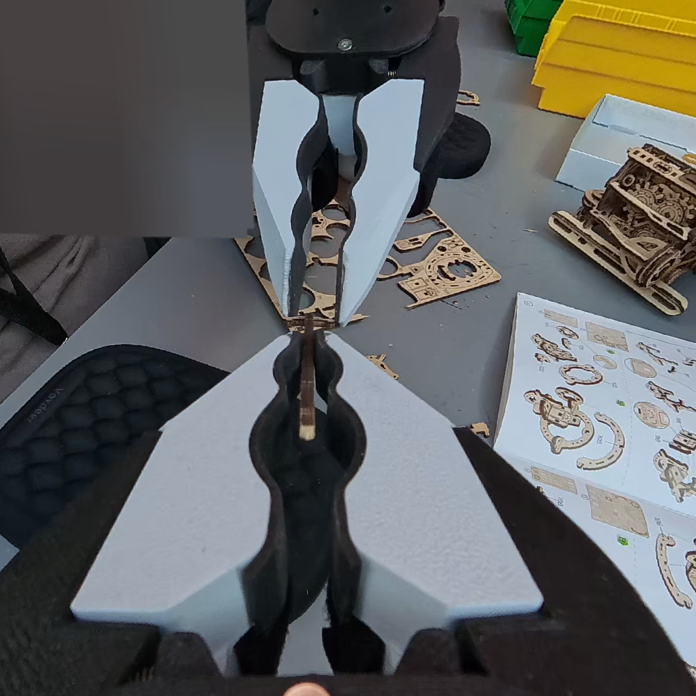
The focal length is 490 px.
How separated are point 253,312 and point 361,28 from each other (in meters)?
0.184

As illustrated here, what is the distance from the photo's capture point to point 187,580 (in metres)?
0.064

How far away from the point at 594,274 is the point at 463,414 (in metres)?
0.202

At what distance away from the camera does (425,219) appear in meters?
0.446

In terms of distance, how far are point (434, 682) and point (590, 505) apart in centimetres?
24.4

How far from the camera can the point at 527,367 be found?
0.315 metres

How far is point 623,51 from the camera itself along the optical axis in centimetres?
58.4

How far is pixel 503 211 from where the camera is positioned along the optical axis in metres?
0.474

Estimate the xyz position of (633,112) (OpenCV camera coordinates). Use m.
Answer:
(0.332, -0.274, 0.615)

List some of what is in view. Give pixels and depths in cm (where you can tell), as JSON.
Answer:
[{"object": "built wooden model", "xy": [658, 205], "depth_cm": 38.8}, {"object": "white box", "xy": [664, 136]}, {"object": "open instruction booklet", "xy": [614, 425], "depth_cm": 29.1}]

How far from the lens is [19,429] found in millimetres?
235

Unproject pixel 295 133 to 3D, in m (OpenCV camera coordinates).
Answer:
(-0.022, -0.086, 0.200)

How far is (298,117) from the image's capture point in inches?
7.96

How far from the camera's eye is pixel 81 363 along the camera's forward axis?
0.268 m
